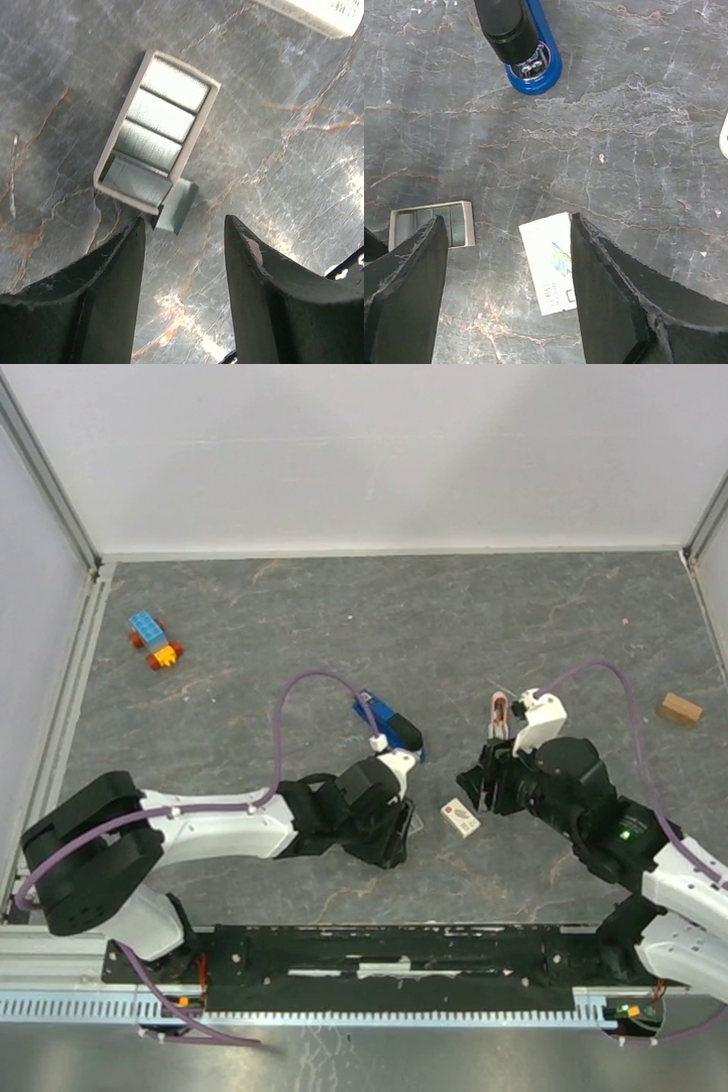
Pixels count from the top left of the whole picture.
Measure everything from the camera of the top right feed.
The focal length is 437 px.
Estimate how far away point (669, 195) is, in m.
0.253
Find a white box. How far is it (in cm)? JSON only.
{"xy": [547, 262], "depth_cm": 25.4}
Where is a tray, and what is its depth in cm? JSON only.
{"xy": [459, 226], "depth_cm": 29.4}
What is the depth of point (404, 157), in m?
0.319
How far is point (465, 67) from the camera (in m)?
0.314
